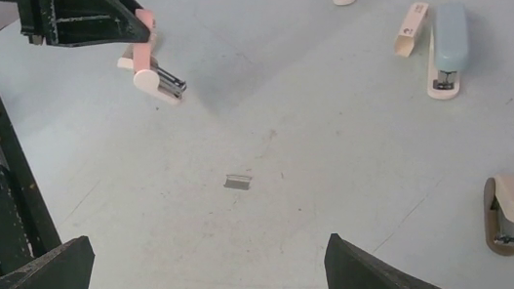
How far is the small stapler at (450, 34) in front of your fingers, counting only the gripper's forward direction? About 30.4 cm.
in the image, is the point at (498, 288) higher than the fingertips No.
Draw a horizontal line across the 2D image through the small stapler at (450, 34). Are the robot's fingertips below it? Yes.
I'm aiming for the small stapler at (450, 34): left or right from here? Right.
